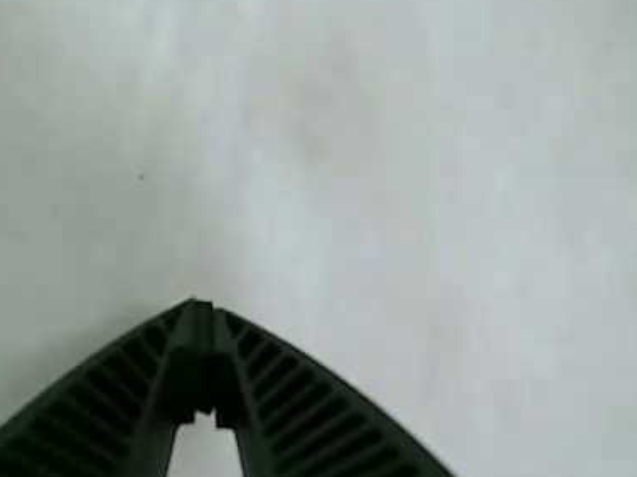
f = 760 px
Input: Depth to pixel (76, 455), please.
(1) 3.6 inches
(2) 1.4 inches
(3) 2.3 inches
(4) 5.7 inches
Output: (1) 3.6 inches
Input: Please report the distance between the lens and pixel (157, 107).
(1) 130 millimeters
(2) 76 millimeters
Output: (1) 130 millimeters
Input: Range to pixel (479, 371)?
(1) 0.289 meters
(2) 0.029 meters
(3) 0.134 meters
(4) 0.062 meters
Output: (3) 0.134 meters
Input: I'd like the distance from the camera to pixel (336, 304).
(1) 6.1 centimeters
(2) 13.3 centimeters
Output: (2) 13.3 centimeters
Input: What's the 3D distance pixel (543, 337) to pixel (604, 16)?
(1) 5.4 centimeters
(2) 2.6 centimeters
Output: (1) 5.4 centimeters
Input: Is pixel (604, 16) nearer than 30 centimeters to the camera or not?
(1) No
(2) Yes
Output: (2) Yes
